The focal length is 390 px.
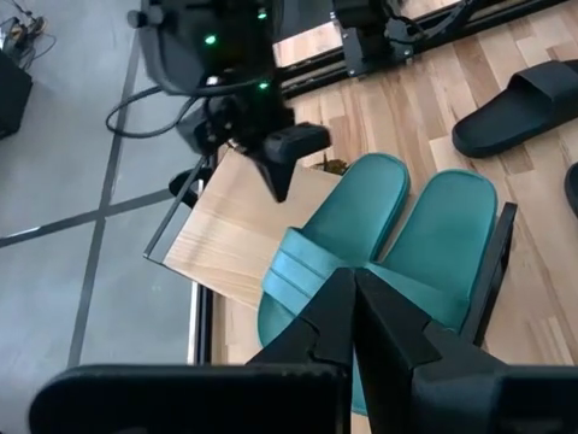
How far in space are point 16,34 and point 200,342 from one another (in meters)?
4.148

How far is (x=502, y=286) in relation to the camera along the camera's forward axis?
0.489 meters

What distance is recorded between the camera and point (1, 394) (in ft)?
6.539

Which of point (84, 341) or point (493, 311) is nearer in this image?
point (493, 311)

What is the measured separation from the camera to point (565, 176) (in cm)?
51.4

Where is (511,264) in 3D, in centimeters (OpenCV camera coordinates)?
(29.8, 6.4, 49.6)

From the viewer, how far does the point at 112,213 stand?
224.2cm

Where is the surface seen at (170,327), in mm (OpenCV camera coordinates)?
(-514, 482, 1746)

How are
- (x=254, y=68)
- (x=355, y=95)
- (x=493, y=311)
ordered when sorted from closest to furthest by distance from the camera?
1. (x=254, y=68)
2. (x=493, y=311)
3. (x=355, y=95)

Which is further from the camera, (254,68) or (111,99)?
(111,99)

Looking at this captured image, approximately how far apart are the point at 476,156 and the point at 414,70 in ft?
0.764

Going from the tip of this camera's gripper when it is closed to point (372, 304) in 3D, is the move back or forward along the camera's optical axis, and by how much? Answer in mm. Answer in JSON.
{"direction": "back", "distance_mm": 29}

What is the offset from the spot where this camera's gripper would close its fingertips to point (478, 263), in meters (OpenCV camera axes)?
(0.154, 0.022, 0.234)

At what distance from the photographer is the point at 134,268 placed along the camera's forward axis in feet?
6.527

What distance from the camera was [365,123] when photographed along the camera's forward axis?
70.2cm

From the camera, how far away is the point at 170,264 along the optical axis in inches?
21.48

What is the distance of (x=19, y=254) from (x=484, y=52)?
2.674 meters

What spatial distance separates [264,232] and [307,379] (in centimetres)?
46.7

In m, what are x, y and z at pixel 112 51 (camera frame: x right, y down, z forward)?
(-1.341, -1.266, 3.096)

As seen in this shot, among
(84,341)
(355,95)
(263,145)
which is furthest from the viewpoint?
(84,341)

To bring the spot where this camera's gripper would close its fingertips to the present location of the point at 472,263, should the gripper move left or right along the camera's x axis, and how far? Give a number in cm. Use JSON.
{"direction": "right", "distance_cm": 14.9}

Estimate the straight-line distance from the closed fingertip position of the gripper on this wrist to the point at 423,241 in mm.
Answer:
291

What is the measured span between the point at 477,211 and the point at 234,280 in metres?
0.291

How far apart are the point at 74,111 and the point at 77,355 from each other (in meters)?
1.821

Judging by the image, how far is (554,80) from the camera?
52.3 centimetres

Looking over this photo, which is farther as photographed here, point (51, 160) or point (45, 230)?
point (51, 160)

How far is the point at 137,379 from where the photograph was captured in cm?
3.4
